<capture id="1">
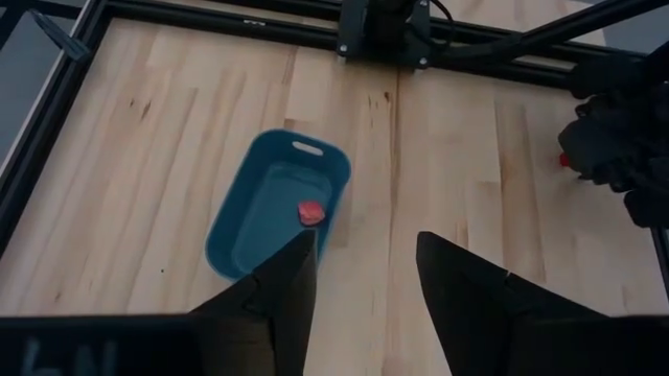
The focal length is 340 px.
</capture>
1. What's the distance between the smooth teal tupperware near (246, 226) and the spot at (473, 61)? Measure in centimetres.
The Euclidean distance from the smooth teal tupperware near (246, 226) to the spot at (473, 61) measures 37.7 cm.
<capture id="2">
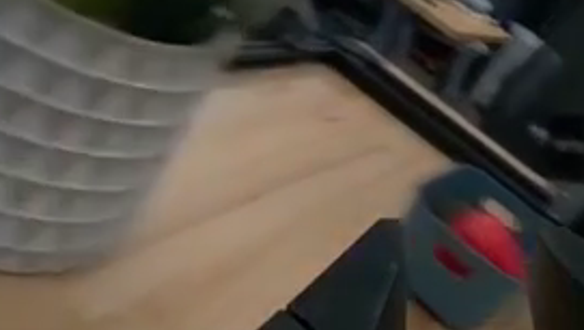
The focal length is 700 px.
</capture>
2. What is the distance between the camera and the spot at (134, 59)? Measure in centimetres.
The z-distance from the camera to the spot at (134, 59) is 28.6 cm.
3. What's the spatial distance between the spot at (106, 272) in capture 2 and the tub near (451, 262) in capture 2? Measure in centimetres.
The estimated distance from the tub near (451, 262) in capture 2 to the spot at (106, 272) in capture 2 is 21.5 cm.
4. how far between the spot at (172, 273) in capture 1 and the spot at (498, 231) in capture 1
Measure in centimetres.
Going straight from the spot at (172, 273) in capture 1 to the spot at (498, 231) in capture 1 covers 36.6 cm.
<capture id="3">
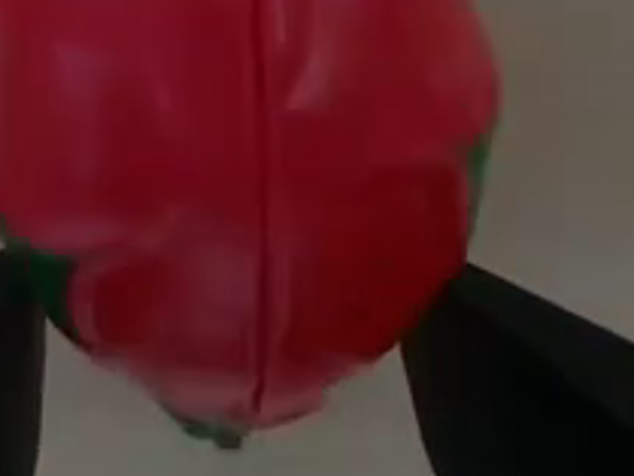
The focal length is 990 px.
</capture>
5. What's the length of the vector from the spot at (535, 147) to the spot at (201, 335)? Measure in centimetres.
Between the spot at (535, 147) and the spot at (201, 335), the distance is 5.9 cm.
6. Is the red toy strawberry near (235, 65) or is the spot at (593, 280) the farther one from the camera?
As for the red toy strawberry near (235, 65) and the spot at (593, 280), the farther away is the spot at (593, 280).
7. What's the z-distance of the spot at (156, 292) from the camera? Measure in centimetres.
From the viewpoint of this photo, the spot at (156, 292) is 8.2 cm away.
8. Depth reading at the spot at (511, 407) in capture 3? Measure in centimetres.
The spot at (511, 407) in capture 3 has a depth from the camera of 8.7 cm.
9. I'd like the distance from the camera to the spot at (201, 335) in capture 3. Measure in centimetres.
Seen from the camera, the spot at (201, 335) in capture 3 lies at a depth of 8.3 cm.
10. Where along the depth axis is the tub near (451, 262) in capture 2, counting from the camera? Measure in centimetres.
The estimated depth of the tub near (451, 262) in capture 2 from the camera is 45.1 cm.
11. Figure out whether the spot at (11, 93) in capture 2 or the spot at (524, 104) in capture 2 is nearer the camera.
Looking at the spot at (524, 104) in capture 2 and the spot at (11, 93) in capture 2, what sits nearer the lens is the spot at (11, 93) in capture 2.
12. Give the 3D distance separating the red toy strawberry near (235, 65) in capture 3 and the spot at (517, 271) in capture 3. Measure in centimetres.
The 3D distance between the red toy strawberry near (235, 65) in capture 3 and the spot at (517, 271) in capture 3 comes to 6.6 cm.
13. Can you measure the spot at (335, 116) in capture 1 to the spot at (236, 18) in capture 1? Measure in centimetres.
The straight-line distance between the spot at (335, 116) in capture 1 and the spot at (236, 18) in capture 1 is 19.4 cm.
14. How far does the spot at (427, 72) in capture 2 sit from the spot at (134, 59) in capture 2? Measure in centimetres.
Taking depth into account, the spot at (134, 59) in capture 2 and the spot at (427, 72) in capture 2 are 299.0 cm apart.
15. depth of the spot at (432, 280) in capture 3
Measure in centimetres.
The estimated depth of the spot at (432, 280) in capture 3 from the camera is 9.1 cm.
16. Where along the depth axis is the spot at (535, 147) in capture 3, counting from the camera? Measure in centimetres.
The spot at (535, 147) in capture 3 has a depth from the camera of 12.6 cm.
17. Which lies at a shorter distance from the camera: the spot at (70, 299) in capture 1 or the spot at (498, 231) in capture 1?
Depth-wise, of the spot at (70, 299) in capture 1 and the spot at (498, 231) in capture 1, the nearer is the spot at (70, 299) in capture 1.
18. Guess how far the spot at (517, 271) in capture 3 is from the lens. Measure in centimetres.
The distance from the camera to the spot at (517, 271) in capture 3 comes out to 13.2 cm.
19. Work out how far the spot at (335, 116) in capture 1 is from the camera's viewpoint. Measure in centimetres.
The spot at (335, 116) in capture 1 lies at roughly 43.1 cm from the camera.
